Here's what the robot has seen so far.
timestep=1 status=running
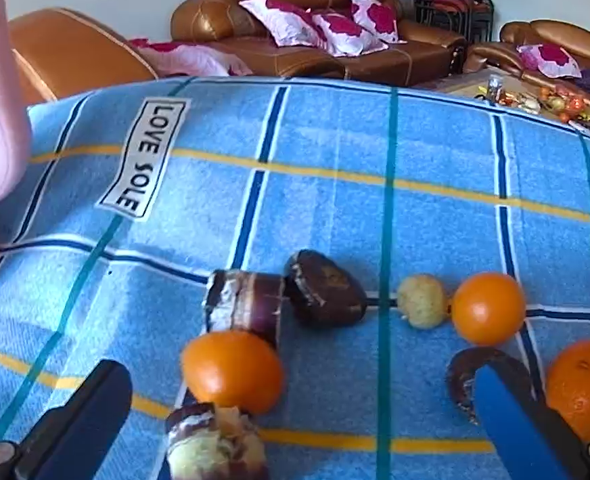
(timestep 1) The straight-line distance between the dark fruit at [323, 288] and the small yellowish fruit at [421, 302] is 0.05 m.
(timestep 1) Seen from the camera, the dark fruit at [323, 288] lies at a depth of 0.18 m.
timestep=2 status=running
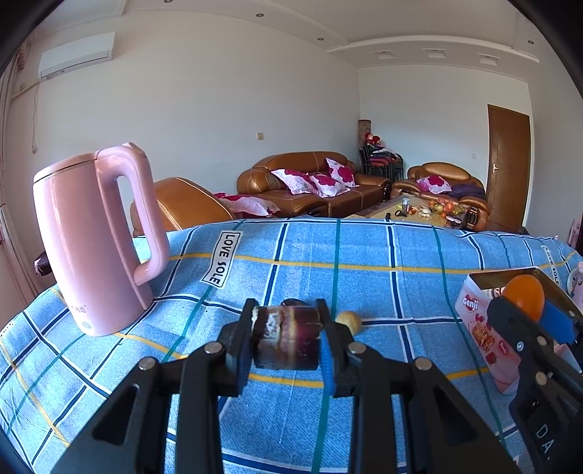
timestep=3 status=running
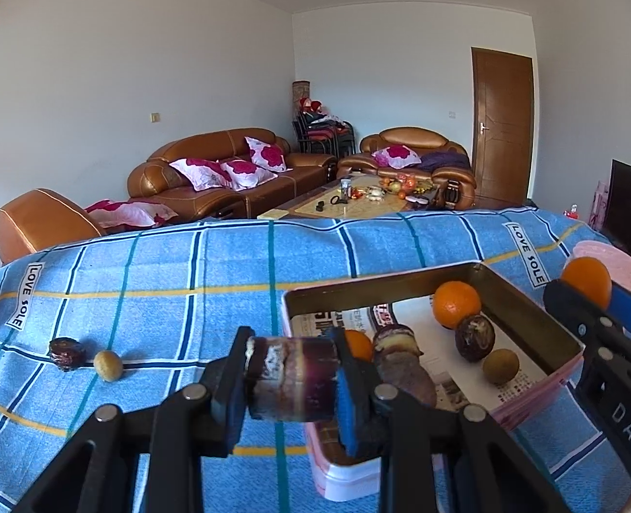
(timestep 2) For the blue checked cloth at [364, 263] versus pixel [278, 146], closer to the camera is the blue checked cloth at [364, 263].
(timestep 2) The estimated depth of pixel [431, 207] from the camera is 1.60 m.
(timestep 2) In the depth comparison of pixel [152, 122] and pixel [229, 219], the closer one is pixel [229, 219].
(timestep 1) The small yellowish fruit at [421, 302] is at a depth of 0.18 m.
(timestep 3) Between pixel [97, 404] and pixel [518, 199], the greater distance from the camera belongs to pixel [518, 199].
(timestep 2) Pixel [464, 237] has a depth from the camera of 0.28 m.
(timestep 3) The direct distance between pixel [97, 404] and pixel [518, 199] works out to 4.58 m.
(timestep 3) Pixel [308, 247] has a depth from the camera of 0.30 m.
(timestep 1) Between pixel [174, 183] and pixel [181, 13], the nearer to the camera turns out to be pixel [174, 183].
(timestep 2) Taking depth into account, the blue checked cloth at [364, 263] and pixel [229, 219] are 0.80 m apart.
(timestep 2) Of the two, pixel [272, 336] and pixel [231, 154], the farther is pixel [231, 154].
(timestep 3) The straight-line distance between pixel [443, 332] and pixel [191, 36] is 3.30 m.
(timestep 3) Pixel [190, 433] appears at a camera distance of 0.06 m.
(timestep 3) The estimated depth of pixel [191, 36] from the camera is 2.20 m.
